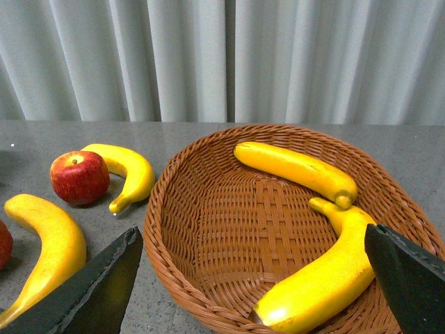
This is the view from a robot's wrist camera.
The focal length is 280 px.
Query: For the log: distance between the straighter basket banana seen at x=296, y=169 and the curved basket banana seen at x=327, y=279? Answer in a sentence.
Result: The distance from the straighter basket banana seen at x=296, y=169 to the curved basket banana seen at x=327, y=279 is 0.179 m.
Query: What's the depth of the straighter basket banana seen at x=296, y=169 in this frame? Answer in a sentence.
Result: In this image, the depth of the straighter basket banana seen at x=296, y=169 is roughly 0.366 m.
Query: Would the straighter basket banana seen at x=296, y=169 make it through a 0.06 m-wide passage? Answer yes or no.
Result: Yes
